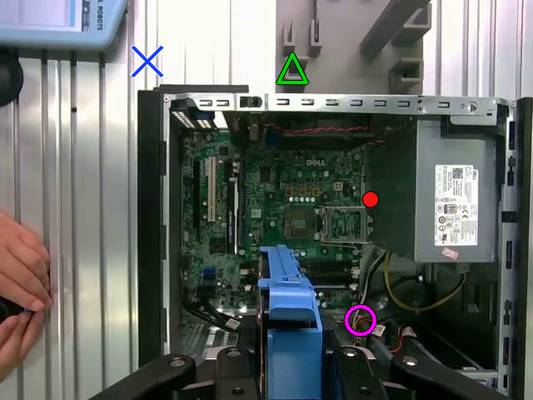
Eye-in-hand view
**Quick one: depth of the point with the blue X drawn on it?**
Looks like 463mm.

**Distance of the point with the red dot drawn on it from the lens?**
Its depth is about 438mm.

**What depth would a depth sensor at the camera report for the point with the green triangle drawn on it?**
That's 439mm.

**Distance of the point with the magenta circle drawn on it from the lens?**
About 437mm.

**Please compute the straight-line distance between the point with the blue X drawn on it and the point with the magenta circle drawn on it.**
Roughly 461mm in a straight line.

